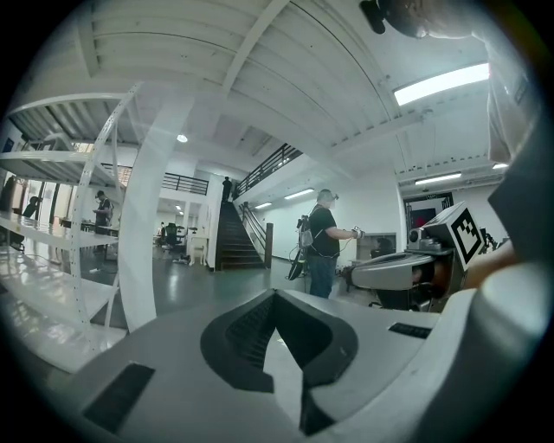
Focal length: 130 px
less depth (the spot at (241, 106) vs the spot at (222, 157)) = spot at (241, 106)
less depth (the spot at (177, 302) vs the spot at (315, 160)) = spot at (177, 302)
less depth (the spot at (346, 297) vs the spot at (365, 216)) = spot at (346, 297)
